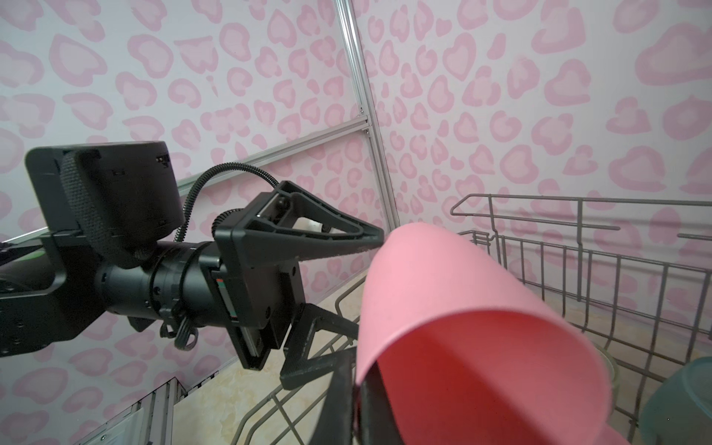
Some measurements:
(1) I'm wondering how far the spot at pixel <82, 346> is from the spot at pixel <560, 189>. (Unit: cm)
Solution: 97.8
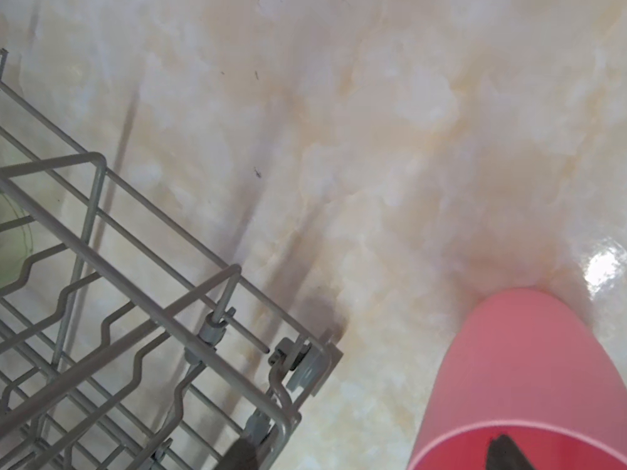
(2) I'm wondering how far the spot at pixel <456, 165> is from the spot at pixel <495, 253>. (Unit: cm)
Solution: 4.5
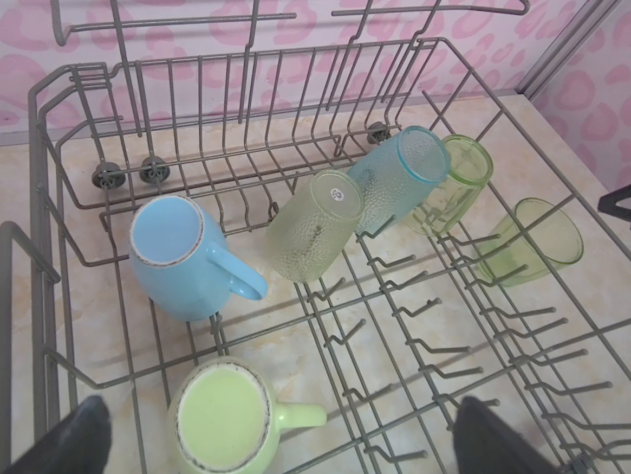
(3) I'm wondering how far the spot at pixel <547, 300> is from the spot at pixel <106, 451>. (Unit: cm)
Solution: 56.2
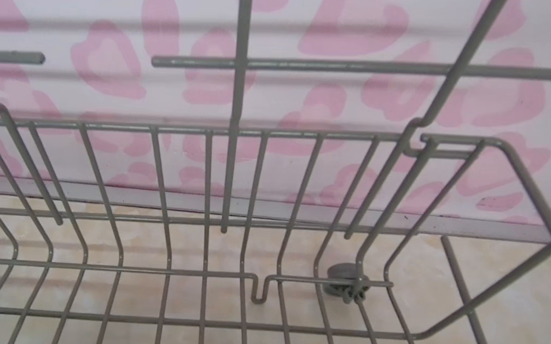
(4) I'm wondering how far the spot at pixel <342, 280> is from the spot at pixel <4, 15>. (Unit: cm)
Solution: 32.1
